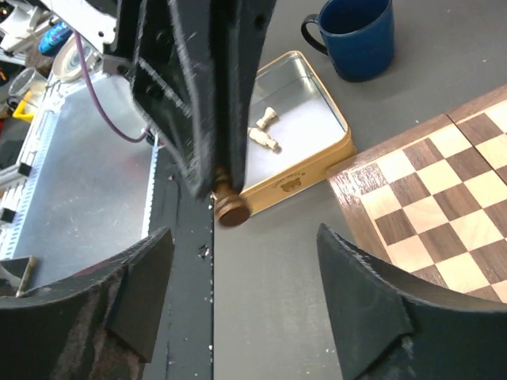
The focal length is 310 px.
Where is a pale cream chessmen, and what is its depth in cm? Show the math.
Location: (264, 122)
Endpoints: (258, 126), (274, 110)
Apparent size = √((274 - 258)² + (126 - 110)²) = 23 px
True size ≈ 3.4 cm
Distance from the camera = focal length × true size / apparent size = 310 × 3.4 / 23 = 45.8 cm
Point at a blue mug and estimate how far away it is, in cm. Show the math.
Location: (349, 25)
Endpoints: (306, 40), (394, 40)
Apparent size = 394 - 306 = 88 px
True size ≈ 12.2 cm
Distance from the camera = focal length × true size / apparent size = 310 × 12.2 / 88 = 43.0 cm
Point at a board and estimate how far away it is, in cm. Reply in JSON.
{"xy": [421, 198], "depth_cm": 30.9}
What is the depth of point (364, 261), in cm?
10.2
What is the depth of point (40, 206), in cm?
65.8
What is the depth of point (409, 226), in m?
0.30
